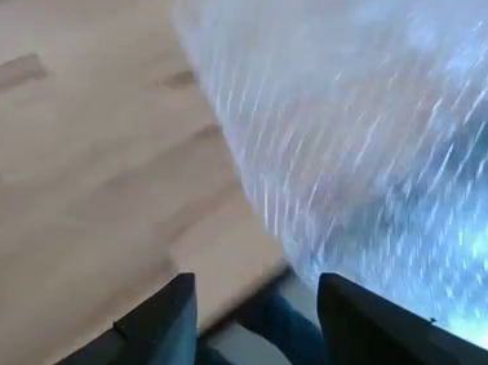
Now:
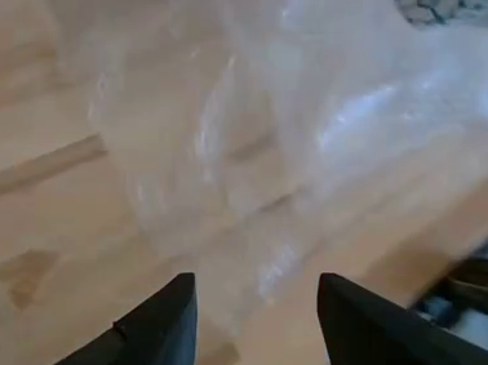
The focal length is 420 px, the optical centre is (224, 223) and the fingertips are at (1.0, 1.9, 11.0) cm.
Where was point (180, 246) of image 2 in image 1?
[118, 169]
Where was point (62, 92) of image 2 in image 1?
out of view
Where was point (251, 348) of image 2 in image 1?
[187, 260]
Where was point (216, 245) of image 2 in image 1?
[153, 168]
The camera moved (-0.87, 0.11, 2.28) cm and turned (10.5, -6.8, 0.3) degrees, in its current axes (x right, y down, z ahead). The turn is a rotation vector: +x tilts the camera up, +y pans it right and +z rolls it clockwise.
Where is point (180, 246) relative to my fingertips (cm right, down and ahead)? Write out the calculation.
Same point in image 1: (118, 169)
Lens distortion: small, but there's too little parallax to triangulate reliably
Depth by eye ≈ 26.5 cm
Right of the camera = (x − centre x) × depth ÷ focal length = (180 − 224) × 26.5 ÷ 420 = -2.8 cm
Down from the camera = (y − centre y) × depth ÷ focal length = (246 − 223) × 26.5 ÷ 420 = 1.5 cm
Offset = (right, down, depth) − fingertips = (-2.8, 1.5, 26.5) − (1.0, 1.9, 11.0) = (-3.8, -0.4, 15.5) cm
Would closing now pinch that exact spot? no
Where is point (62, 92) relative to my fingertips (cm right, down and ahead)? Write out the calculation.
Same point in image 1: out of view, so can't triangulate
Depth by eye ≈ 23.2 cm
Right of the camera = (x − centre x) × depth ÷ focal length = (62 − 224) × 23.2 ÷ 420 = -8.9 cm
Down from the camera = (y − centre y) × depth ÷ focal length = (92 − 223) × 23.2 ÷ 420 = -7.2 cm
Offset = (right, down, depth) − fingertips = (-8.9, -7.2, 23.2) − (1.0, 1.9, 11.0) = (-9.9, -9.1, 12.2) cm
Would closing now pinch that exact spot? no
